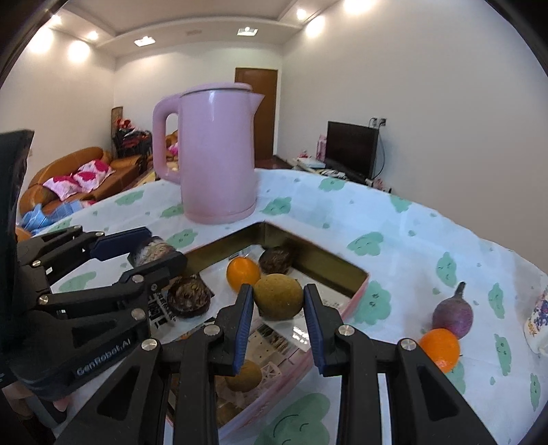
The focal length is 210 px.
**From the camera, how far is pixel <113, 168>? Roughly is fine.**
2.4 metres

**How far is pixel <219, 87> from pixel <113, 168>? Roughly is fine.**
3.3 metres

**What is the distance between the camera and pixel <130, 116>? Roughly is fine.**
2.9 metres

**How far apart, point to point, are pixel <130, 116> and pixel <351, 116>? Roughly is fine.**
4.0 metres

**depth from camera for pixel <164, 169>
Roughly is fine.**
0.3 metres

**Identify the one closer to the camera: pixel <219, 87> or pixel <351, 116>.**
pixel <219, 87>

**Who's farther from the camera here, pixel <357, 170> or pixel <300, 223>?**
pixel <357, 170>

